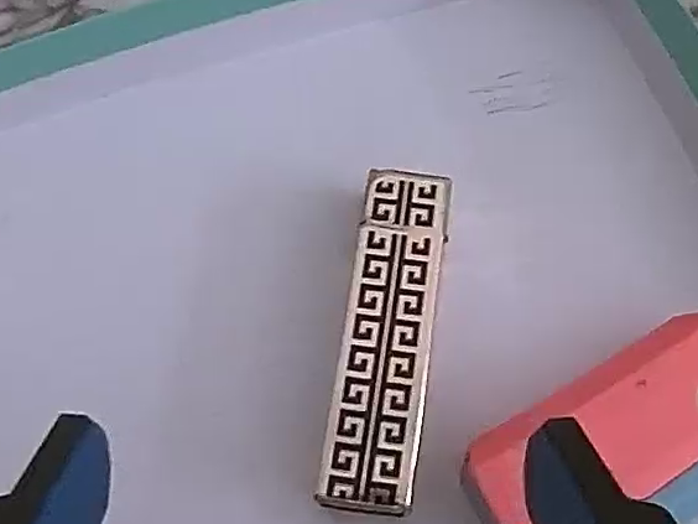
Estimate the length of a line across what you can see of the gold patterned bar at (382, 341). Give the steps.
True span ≈ 1.9 cm
Edges: (343, 335), (429, 349)
Span in pixels = √((429 − 343)² + (349 − 335)²) = 87 px
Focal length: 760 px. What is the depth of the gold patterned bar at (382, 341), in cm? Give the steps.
Distance = focal length × true span ÷ span in pixels = 760 × 1.9 ÷ 87 = 16.6 cm
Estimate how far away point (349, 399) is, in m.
0.16
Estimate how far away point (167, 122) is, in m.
0.21
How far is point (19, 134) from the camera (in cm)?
21.2
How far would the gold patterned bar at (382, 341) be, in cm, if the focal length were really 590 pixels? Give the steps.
Distance = focal length × true span ÷ span in pixels = 590 × 1.9 ÷ 87 = 12.9 cm
